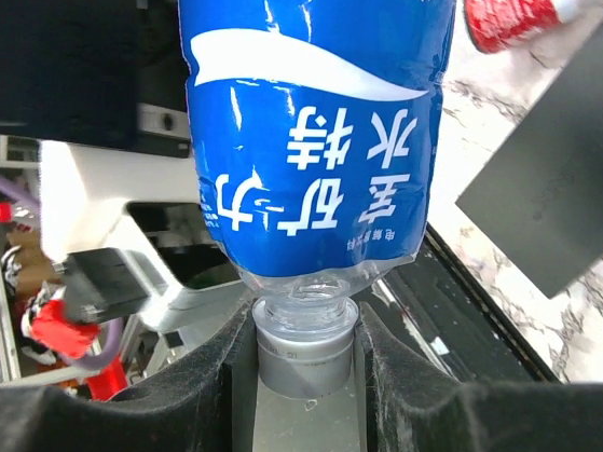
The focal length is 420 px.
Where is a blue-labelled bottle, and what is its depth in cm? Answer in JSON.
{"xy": [315, 97], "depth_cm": 7.9}
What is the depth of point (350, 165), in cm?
8.7
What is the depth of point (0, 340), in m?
2.010
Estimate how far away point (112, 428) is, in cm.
4.5
